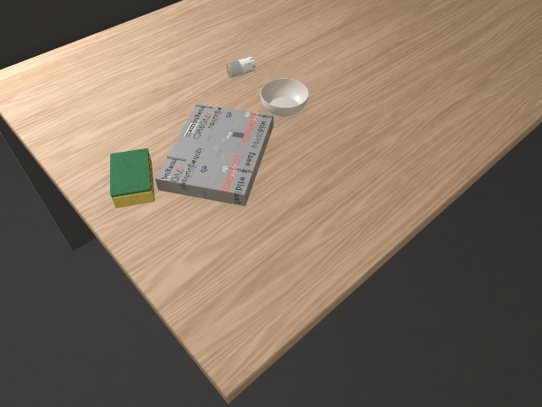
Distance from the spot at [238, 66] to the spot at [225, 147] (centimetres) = 27
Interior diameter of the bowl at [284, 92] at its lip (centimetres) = 10
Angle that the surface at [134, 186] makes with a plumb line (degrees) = 90
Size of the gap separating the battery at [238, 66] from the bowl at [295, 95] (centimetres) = 9
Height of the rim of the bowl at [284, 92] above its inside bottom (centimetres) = 4
